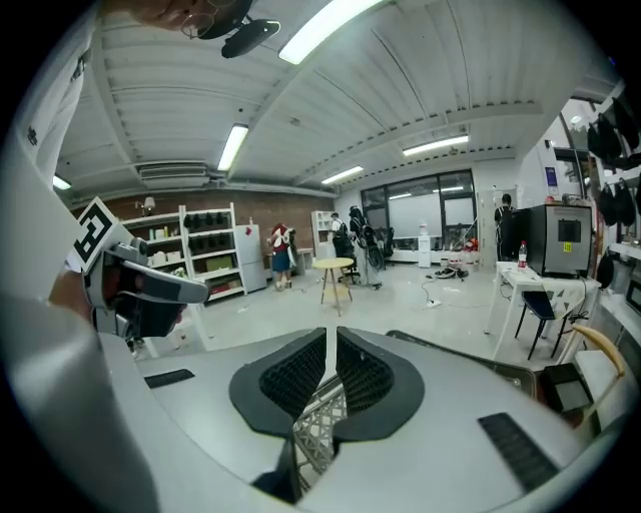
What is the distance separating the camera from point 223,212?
267.8 cm

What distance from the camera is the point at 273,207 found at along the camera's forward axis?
3970 mm

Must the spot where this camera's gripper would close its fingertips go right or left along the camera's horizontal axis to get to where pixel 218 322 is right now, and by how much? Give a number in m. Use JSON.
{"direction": "left", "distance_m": 1.650}

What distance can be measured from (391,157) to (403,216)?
178.0cm

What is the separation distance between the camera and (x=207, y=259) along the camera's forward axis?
2637mm

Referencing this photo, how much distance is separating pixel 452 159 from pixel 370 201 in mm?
2801

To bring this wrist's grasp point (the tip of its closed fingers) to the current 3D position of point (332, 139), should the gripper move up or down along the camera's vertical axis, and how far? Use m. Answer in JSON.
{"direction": "up", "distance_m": 2.175}

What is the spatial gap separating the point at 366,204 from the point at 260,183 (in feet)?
11.301

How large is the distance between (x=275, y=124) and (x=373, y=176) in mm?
3545

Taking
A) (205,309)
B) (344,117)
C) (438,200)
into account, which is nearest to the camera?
(344,117)

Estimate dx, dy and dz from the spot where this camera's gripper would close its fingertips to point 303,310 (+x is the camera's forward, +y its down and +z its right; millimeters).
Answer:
(2101, 801, -371)

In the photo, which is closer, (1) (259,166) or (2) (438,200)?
(1) (259,166)

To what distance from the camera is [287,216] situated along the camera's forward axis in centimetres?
428.5

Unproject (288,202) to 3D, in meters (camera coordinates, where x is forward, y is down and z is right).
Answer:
(4.273, -1.538, -1.184)

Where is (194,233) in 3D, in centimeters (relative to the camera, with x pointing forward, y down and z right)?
(223.0, -37.9, -247.5)

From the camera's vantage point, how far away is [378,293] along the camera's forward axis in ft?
8.216

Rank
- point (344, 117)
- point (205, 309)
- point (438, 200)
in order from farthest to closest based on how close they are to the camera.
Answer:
point (438, 200)
point (205, 309)
point (344, 117)

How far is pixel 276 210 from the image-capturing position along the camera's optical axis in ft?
13.223

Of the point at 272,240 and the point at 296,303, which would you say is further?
the point at 272,240

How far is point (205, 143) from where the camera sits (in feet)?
5.568

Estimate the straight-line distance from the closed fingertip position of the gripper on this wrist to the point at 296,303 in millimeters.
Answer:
2523

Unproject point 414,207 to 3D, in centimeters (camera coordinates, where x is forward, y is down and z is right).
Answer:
(395.3, -136.0, 249.3)

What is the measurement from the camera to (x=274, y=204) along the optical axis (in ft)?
13.058

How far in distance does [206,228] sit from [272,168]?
202.6 centimetres

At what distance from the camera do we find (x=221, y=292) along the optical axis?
2.660 m

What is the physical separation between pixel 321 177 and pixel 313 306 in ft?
11.813

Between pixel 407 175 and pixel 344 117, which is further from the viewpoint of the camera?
pixel 407 175
